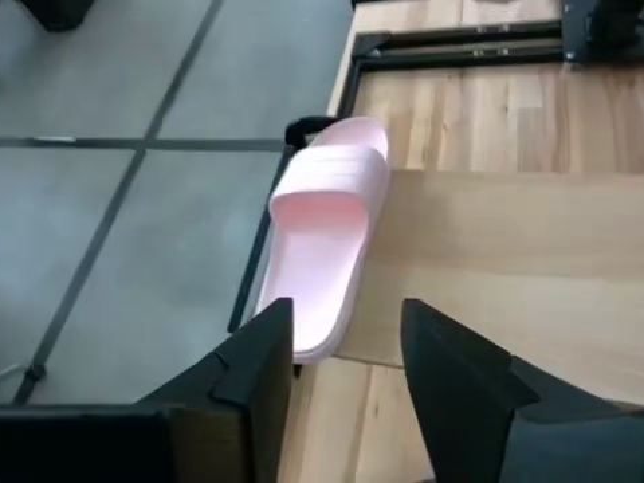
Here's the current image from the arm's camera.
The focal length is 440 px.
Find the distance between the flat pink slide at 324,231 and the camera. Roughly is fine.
About 40 cm from the camera.
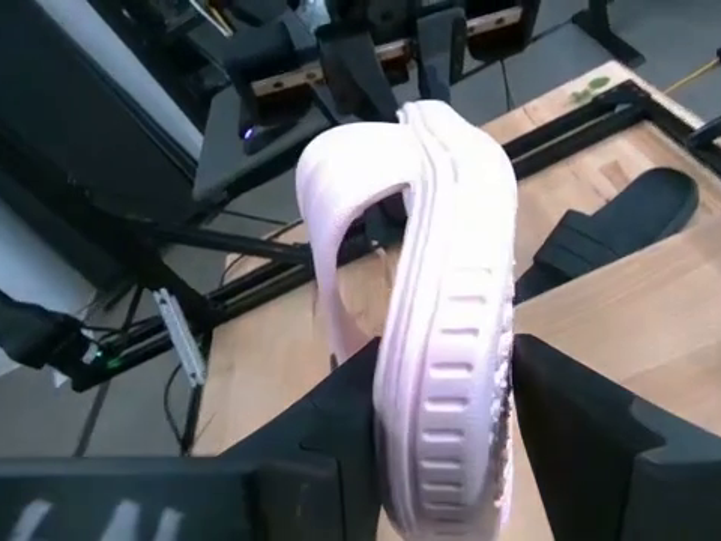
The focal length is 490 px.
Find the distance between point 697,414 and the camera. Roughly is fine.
About 25 cm from the camera.
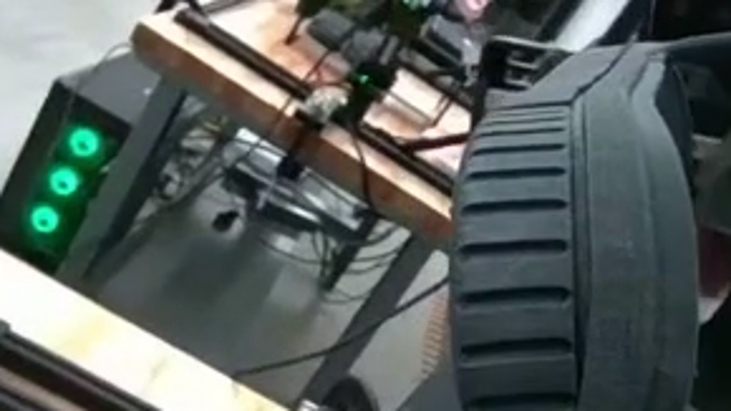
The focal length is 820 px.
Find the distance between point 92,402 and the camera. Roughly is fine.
About 68 cm from the camera.
